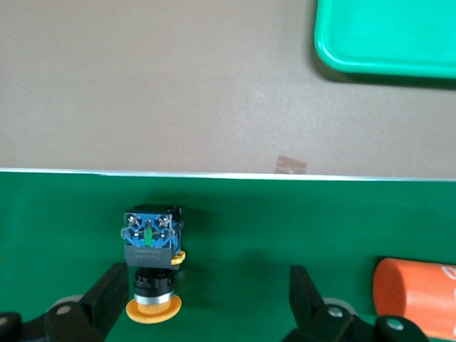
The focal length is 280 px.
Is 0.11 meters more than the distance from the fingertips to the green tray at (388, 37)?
no
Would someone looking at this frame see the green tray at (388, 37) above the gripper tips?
Yes.
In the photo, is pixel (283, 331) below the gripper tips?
Yes.
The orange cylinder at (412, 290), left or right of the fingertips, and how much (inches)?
Roughly 4.9 inches to the right for the orange cylinder at (412, 290).
